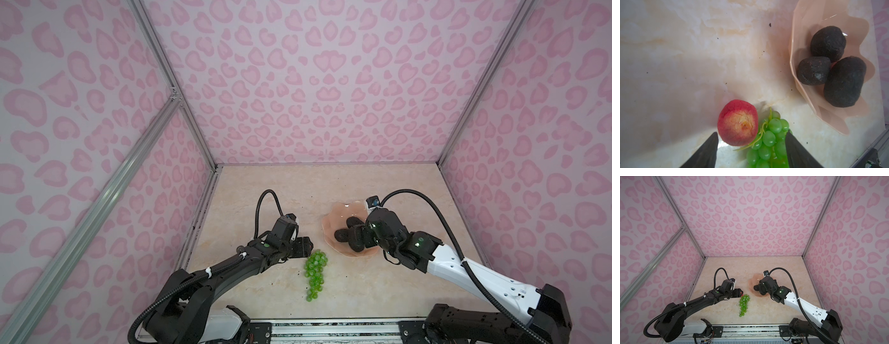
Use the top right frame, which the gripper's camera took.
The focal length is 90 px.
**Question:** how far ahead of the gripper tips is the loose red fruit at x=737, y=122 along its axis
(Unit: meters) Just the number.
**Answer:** 0.013

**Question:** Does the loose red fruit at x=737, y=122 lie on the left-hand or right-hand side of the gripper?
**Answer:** left

